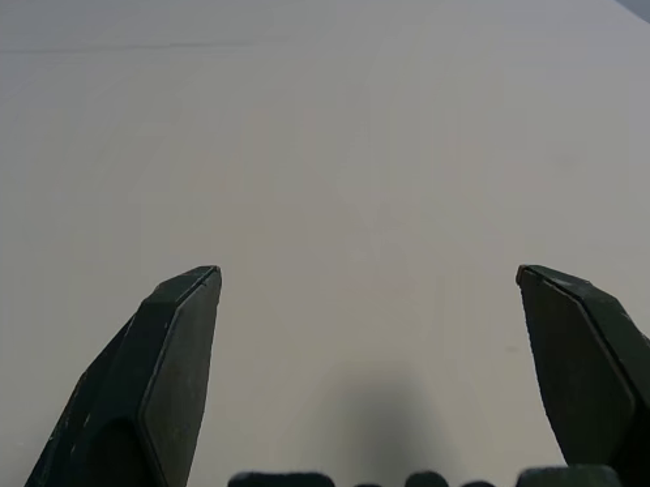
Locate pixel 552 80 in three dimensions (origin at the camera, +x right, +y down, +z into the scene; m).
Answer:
(0.169, -0.122, 0.385)

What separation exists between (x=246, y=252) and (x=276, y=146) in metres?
0.100

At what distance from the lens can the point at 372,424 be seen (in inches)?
6.93

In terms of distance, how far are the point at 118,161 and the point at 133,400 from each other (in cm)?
26.5

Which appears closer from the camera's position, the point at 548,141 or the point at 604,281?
the point at 604,281

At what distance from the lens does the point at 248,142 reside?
326 mm

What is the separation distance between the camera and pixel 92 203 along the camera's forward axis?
28.1 cm

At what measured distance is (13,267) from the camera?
0.793ft

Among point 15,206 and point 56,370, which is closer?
point 56,370

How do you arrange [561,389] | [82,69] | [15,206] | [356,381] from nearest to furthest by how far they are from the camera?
[561,389] → [356,381] → [15,206] → [82,69]

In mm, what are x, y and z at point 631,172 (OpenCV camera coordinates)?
(171, -40, 288)

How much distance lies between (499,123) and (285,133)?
139mm

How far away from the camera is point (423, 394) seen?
0.605 feet

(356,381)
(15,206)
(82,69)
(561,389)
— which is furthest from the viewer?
(82,69)

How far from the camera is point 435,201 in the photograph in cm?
27.4

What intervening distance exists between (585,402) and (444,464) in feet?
0.278

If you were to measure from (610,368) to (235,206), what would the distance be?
21.7 cm

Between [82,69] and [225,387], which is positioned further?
[82,69]

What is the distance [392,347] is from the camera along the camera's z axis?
0.201 metres

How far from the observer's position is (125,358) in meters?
0.086

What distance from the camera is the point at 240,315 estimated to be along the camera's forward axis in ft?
0.711

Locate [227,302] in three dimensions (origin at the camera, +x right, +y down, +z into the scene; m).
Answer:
(-0.043, 0.025, 0.223)
